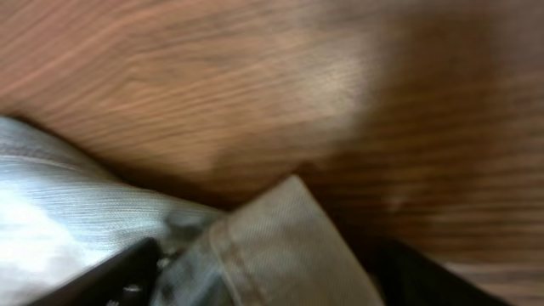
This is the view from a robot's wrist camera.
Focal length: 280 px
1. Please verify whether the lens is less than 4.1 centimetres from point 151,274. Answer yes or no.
no
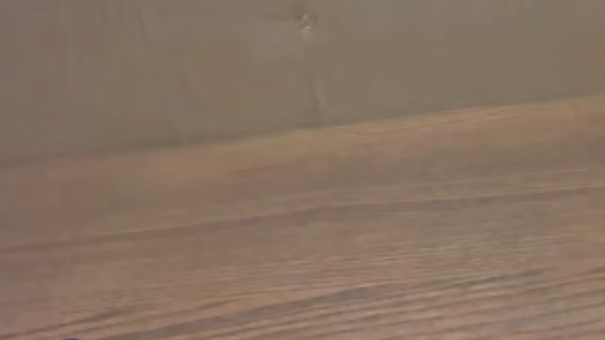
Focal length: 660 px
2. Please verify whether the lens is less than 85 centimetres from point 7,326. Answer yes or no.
yes
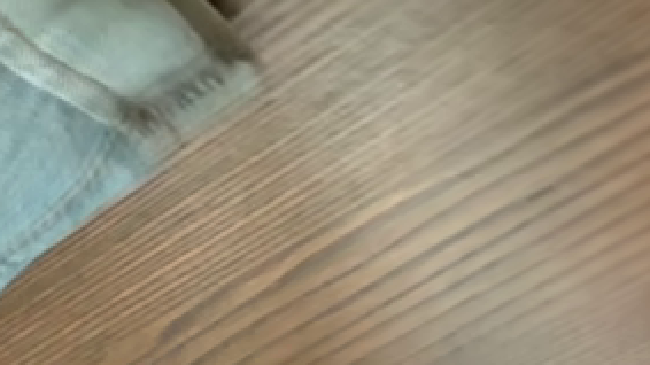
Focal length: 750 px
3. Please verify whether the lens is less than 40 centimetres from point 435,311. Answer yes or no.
yes
